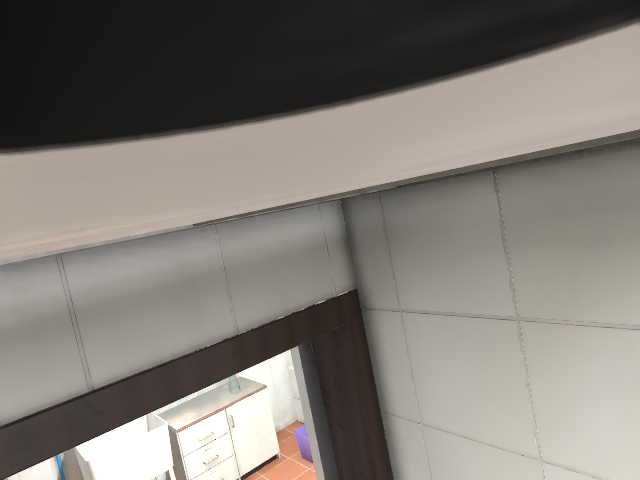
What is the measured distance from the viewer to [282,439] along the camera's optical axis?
4.440 m

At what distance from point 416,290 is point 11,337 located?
0.532 m

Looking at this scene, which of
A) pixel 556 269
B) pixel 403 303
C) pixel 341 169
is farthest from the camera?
pixel 403 303

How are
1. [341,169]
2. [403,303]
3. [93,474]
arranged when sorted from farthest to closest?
[93,474] → [403,303] → [341,169]

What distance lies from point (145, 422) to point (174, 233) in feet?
11.844

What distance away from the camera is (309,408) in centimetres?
86.2

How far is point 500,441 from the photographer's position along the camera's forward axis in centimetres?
64.3

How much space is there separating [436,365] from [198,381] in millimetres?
362

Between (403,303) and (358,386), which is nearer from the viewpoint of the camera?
(403,303)

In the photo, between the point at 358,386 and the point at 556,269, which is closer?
the point at 556,269

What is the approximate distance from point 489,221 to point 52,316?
541 millimetres

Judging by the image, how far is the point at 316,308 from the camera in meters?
0.730

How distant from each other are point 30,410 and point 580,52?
592mm

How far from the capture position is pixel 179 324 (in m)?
0.589

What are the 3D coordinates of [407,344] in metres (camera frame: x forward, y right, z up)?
(0.741, 0.145, -0.174)

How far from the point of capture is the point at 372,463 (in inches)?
31.32

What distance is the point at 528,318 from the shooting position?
0.575 metres

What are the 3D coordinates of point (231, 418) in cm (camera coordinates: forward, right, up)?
(378.6, -75.2, -151.6)

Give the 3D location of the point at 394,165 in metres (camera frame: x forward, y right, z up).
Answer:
(0.078, 0.013, 0.013)

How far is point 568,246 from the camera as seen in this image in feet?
1.708

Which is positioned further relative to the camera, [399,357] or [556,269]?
[399,357]

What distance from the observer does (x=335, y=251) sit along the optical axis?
776 mm

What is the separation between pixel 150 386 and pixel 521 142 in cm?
56.5
